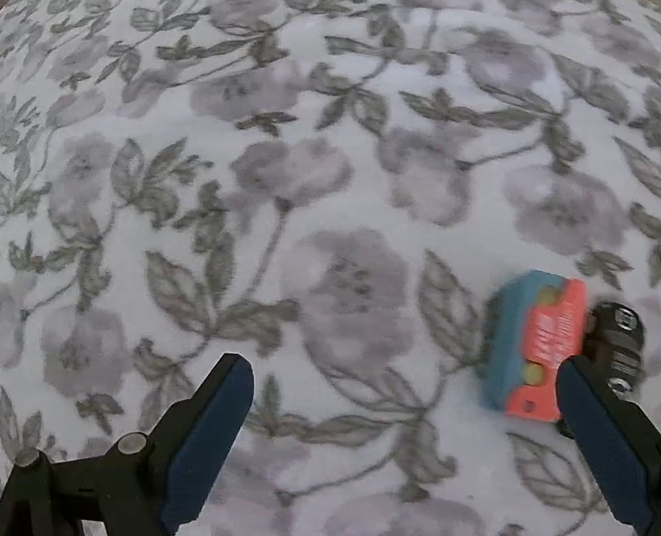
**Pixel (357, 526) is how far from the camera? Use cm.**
The camera is 16.6 cm from pixel (357, 526).

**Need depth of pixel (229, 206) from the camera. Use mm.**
It's 222 mm away.

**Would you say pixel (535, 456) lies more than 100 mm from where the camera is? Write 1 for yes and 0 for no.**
1

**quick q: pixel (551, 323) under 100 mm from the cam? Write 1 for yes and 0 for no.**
0

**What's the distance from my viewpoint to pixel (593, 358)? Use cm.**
Around 15.7 cm.

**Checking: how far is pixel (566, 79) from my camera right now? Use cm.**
21.5 cm or so.

